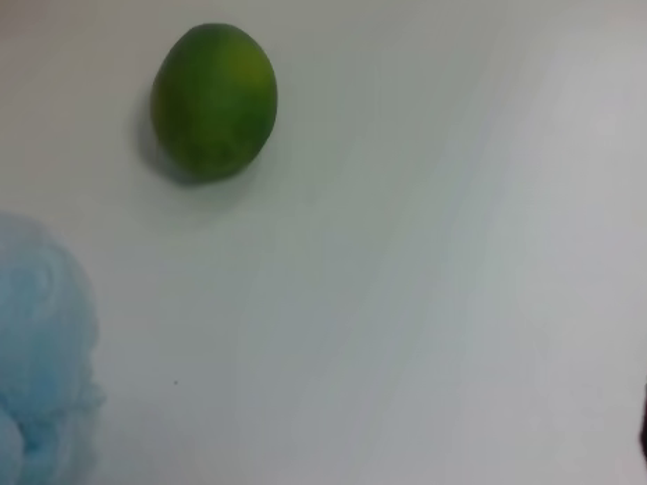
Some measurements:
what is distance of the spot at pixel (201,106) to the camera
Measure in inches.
11.7
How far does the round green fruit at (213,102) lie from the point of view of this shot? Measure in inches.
11.7
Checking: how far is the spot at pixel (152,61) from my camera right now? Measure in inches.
14.3
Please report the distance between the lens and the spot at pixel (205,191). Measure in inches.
13.0
